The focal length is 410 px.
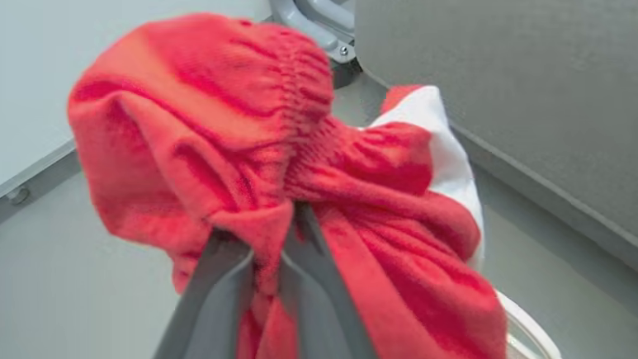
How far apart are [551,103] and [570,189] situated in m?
0.100

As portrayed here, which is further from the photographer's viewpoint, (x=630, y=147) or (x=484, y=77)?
(x=484, y=77)

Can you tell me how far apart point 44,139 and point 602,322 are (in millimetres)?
796

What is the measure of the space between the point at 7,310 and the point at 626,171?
30.50 inches

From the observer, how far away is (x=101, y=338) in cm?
51.2

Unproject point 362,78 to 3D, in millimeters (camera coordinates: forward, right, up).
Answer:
(754, 78, 184)

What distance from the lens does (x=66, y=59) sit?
55.1 centimetres

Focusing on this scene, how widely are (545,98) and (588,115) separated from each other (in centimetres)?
3.8

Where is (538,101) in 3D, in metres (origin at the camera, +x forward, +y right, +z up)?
(0.413, 0.205, 0.074)

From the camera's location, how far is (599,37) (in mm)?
345

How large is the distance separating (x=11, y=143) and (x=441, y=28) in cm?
62.3

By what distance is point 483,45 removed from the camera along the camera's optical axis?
42.2cm

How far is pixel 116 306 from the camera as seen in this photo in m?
0.536

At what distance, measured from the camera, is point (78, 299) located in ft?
1.788

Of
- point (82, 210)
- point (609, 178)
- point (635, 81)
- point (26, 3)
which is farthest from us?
point (82, 210)

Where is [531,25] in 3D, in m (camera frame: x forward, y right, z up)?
(0.377, 0.184, 0.135)

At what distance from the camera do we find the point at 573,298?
20.13 inches

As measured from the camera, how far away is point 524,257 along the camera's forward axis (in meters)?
0.542

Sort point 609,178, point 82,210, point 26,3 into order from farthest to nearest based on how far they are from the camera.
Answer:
point 82,210, point 26,3, point 609,178

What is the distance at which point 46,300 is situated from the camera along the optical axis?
1.793ft

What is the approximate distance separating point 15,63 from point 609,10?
66.9 centimetres

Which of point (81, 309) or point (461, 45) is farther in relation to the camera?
point (81, 309)

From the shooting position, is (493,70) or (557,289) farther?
(557,289)
